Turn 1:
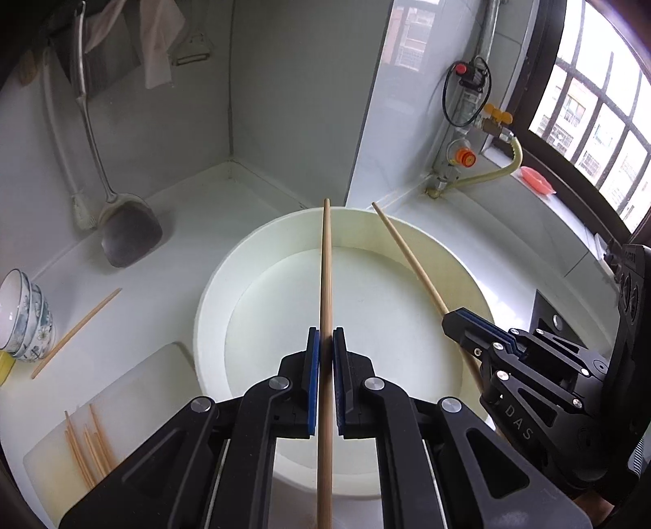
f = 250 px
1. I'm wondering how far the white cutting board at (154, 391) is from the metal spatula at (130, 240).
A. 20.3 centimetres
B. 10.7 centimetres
A
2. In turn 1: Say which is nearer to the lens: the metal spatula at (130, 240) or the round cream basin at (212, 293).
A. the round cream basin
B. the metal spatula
A
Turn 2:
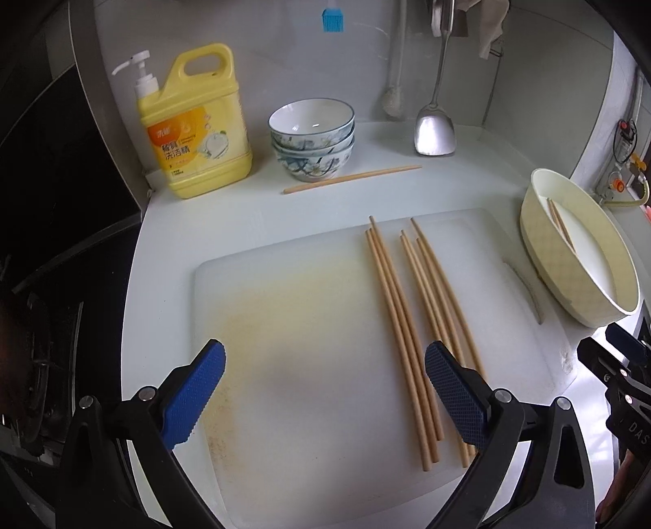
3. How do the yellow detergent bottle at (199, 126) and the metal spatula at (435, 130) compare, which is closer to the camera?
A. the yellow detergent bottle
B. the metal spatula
A
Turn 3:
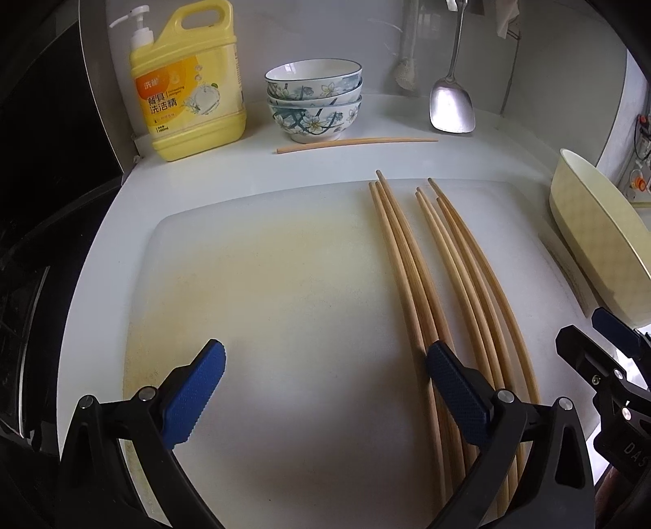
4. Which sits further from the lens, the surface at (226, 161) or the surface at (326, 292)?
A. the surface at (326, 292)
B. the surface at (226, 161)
B
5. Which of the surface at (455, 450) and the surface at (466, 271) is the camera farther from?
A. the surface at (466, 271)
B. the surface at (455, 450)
A
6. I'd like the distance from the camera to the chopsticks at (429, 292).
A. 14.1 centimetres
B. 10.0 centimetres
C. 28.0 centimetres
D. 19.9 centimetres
A
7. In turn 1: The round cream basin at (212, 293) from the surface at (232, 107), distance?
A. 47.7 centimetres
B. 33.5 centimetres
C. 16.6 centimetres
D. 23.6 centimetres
B
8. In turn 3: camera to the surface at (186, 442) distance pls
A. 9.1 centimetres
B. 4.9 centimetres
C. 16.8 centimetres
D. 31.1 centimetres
A
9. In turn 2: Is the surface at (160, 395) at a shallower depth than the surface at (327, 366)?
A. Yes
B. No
A
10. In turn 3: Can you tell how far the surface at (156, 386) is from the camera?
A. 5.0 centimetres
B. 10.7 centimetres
B
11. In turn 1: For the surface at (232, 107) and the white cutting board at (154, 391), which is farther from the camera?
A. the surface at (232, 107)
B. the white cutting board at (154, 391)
A
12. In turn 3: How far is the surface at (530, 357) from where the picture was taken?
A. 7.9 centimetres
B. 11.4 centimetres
B
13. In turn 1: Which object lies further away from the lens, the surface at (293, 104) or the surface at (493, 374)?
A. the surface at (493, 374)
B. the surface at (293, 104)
B
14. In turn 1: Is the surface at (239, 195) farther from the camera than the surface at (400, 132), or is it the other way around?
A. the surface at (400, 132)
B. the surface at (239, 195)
B
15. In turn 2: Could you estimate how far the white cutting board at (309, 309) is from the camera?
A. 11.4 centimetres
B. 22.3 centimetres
B
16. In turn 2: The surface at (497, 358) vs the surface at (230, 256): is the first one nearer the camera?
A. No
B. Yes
B
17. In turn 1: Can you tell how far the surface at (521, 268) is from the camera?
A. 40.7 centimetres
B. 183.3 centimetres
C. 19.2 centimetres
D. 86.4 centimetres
A
